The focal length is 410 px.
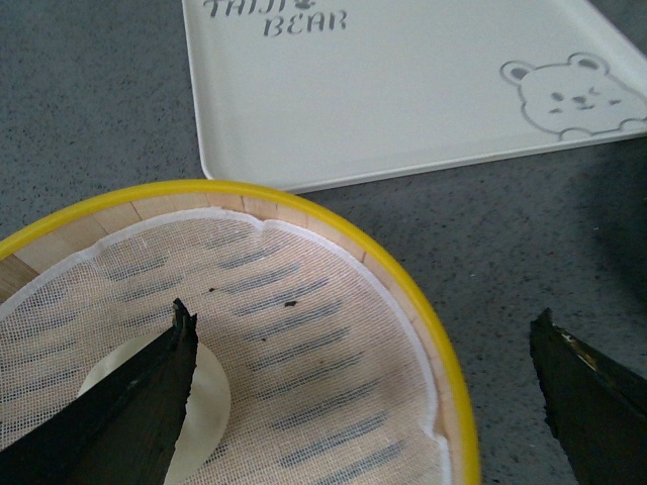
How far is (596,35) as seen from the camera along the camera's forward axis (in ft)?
1.215

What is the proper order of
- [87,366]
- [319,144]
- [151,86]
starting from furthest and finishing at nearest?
[151,86], [319,144], [87,366]

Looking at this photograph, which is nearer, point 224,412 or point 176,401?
point 176,401

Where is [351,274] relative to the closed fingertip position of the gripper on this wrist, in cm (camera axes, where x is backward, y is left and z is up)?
(-9.3, -0.5, 0.9)

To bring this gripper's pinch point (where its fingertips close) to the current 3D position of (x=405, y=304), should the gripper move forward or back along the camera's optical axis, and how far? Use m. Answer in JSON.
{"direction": "forward", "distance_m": 0.071}

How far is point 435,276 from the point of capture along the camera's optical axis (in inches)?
9.43

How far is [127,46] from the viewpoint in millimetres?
338

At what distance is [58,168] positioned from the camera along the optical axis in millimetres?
268

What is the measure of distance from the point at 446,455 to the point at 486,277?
0.399ft

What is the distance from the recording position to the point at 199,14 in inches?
14.30

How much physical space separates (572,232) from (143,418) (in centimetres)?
27.2

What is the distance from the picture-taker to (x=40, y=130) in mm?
285

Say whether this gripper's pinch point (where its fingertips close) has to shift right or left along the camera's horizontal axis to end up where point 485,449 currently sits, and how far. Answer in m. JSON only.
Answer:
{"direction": "right", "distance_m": 0.070}

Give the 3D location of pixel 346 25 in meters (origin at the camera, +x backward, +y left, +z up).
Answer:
(-0.367, -0.021, 0.204)

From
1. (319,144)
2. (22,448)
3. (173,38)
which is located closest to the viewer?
(22,448)

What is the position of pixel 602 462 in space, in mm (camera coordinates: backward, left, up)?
(-77, -54, -41)

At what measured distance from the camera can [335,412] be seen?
6.90 inches

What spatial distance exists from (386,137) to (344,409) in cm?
19.5

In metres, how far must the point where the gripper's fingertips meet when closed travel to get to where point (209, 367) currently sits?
0.085

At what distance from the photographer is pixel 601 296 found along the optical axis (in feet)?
0.777

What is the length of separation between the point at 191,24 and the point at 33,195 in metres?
0.200

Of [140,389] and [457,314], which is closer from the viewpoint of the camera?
[140,389]

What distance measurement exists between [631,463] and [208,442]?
0.131m

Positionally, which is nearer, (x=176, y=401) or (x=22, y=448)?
(x=22, y=448)

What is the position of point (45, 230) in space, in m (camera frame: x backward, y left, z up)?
(-0.174, 0.121, 0.008)

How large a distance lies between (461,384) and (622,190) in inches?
8.79

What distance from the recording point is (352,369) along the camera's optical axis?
0.185m
